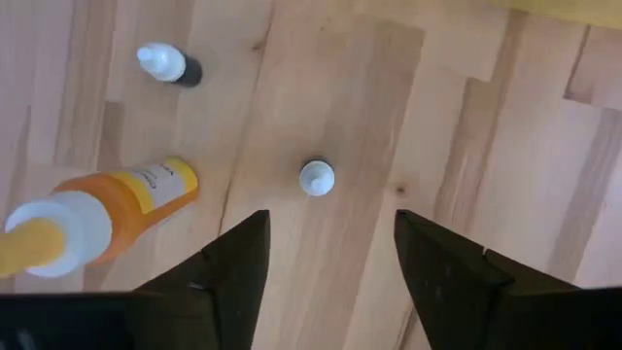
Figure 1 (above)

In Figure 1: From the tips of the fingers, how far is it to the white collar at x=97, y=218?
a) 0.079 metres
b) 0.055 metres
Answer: a)
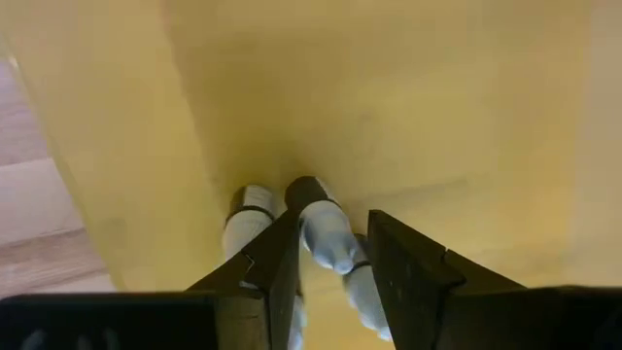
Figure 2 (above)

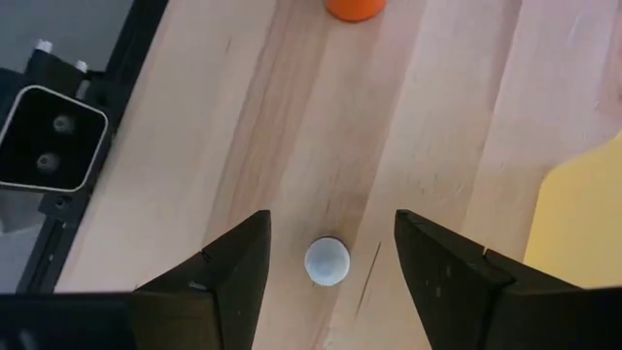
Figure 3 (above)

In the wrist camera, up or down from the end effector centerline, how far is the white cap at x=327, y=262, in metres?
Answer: down by 0.016 metres
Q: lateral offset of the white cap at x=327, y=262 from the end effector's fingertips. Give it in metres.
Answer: left by 0.004 metres
